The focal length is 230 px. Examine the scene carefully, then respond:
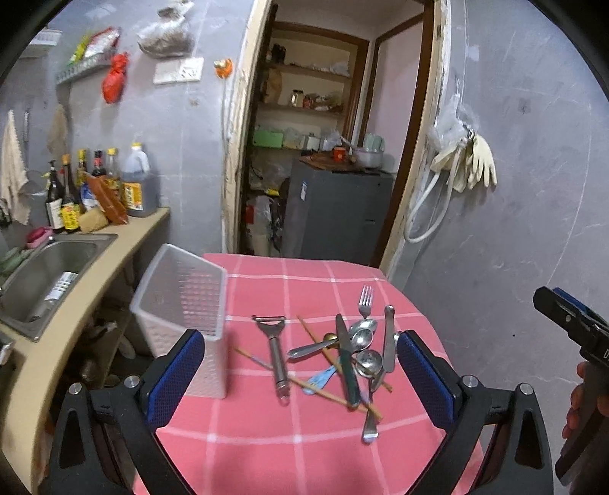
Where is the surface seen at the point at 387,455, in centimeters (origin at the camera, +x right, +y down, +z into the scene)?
(11.0, 24.1, 20.9)

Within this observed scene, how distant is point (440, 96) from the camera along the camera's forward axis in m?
0.629

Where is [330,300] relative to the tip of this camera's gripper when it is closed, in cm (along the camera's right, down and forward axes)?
(5.8, 3.3, 32.1)

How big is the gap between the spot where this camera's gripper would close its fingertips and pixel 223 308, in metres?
0.130

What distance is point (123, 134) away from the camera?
1.820ft

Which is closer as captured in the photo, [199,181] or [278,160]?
[199,181]

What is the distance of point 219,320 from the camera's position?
21.6 centimetres

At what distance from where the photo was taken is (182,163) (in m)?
0.671

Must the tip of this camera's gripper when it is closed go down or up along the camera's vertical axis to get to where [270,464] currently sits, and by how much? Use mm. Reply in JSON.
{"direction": "down", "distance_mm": 188}

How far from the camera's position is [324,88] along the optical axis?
1.652m

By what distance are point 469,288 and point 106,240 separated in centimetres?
118.2

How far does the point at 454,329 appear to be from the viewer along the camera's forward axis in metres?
0.731

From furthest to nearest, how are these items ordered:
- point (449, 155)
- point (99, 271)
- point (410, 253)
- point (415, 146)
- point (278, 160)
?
point (278, 160)
point (410, 253)
point (415, 146)
point (449, 155)
point (99, 271)

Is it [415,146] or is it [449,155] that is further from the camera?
[415,146]

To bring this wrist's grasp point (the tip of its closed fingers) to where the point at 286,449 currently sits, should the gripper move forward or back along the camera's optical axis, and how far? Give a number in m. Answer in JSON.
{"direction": "forward", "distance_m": 0.081}

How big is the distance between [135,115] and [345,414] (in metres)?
0.986

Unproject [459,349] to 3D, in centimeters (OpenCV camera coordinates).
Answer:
(58.9, 31.3, 68.9)

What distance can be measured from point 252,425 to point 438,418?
0.252m

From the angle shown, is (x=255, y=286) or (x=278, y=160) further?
(x=278, y=160)

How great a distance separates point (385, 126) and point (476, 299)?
4.148 feet

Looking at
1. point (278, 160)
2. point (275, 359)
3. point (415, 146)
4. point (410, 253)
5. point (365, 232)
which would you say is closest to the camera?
point (275, 359)

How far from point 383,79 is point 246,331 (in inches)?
73.51

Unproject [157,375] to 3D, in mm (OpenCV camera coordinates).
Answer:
(-53, 40, 67)

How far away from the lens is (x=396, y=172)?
4.074 ft

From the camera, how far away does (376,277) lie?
0.521m

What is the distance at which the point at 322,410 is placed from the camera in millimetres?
268

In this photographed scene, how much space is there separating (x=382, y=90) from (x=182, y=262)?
1.790 metres
